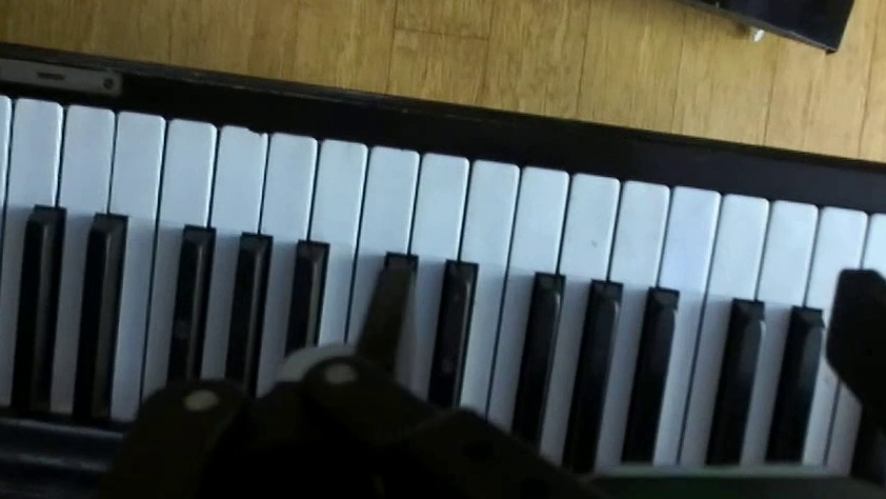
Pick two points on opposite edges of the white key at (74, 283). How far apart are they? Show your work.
Actual span ≈ 14.4 cm
Opposite edges: (62, 412), (92, 109)
Span in the image = sqrt((92 - 62)^2 + (412 - 109)^2) = 304 px
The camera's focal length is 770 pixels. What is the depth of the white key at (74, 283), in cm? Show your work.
Distance from the camera = focal length * actual span / span in the image = 770 * 14.4 / 304 = 36.5 cm
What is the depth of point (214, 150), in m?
0.36
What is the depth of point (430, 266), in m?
0.36
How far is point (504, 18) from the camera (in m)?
1.08
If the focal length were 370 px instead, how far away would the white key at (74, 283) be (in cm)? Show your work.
Distance from the camera = focal length * actual span / span in the image = 370 * 14.4 / 304 = 17.5 cm
